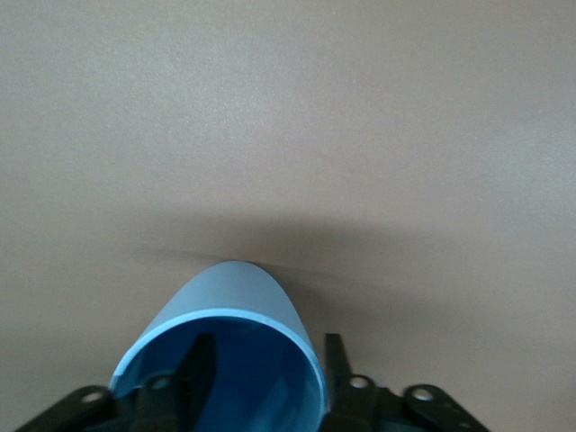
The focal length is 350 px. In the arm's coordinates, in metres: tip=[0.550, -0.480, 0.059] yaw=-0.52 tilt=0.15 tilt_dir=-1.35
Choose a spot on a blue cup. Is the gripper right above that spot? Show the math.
Blue cup: at (268, 389)
Going straight down, the gripper lands at: (264, 296)
Error right in the image ≈ -0.001 m
Error up in the image ≈ -0.025 m
Image right, in the arm's axes = (cos(yaw), sin(yaw)) = (cos(-0.52), sin(-0.52)) = (0.868, -0.497)
Image up, in the arm's axes = (-sin(yaw), cos(yaw)) = (0.497, 0.868)
Move = error right × image right + error up × image up = -0.001 × (0.868, -0.497) + (-0.025) × (0.497, 0.868) = (-0.013, -0.021) m
New position = tip + move = (0.550, -0.480) + (-0.013, -0.021) = (0.537, -0.501) m
Distance to move = √((-0.013)² + (-0.021)²) = 0.025 m
Lined up (within 0.02 m)? 0.025 ≥ 0.02, so no
